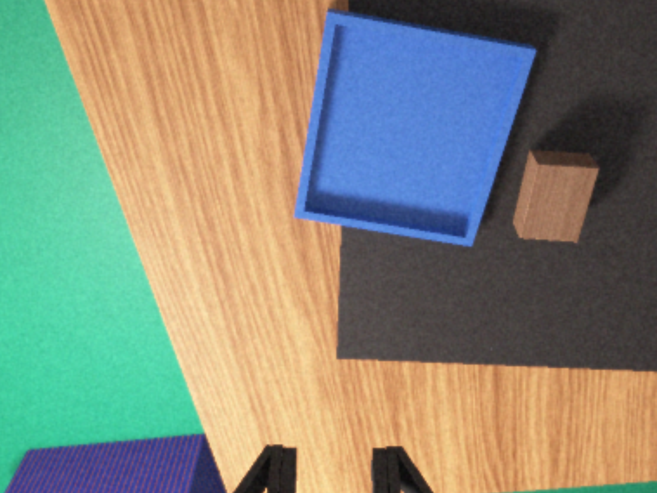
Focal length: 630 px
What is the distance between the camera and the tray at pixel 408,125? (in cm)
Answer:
Its depth is about 39.3cm.
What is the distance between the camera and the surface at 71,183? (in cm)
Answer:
Its depth is about 128.9cm.
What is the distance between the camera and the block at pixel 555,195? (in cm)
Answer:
Its depth is about 39.5cm.
